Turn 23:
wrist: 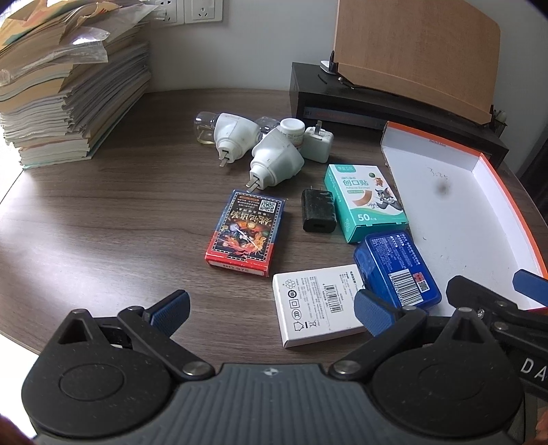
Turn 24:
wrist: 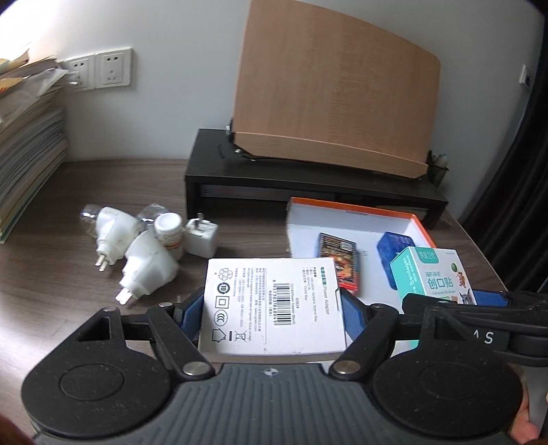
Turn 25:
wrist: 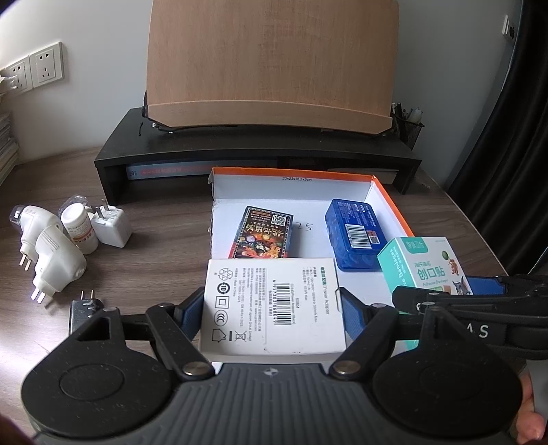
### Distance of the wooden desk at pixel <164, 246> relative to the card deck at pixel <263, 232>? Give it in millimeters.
My estimate is 115 millimeters.

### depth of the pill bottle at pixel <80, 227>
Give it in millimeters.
Depth: 219 millimeters.

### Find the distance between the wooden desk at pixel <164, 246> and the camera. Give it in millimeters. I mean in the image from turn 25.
The wooden desk at pixel <164, 246> sits about 274 millimeters away.

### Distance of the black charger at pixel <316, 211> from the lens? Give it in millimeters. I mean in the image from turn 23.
Estimated at 263 millimeters.

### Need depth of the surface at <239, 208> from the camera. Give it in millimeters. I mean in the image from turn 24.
410 millimeters or so.

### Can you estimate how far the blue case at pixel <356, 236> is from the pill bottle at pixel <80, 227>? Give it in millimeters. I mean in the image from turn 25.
Best guess: 305 millimeters.

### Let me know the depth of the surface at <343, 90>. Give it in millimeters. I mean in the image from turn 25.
Its depth is about 339 millimeters.

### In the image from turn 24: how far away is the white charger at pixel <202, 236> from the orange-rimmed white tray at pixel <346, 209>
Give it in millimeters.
They're about 223 millimeters apart.

